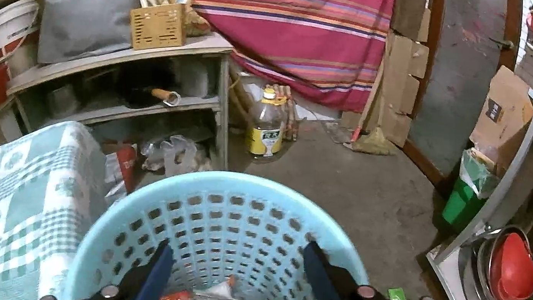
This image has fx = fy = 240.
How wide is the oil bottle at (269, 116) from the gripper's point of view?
0.156 metres.
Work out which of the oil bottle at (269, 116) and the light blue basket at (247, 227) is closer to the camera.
The light blue basket.
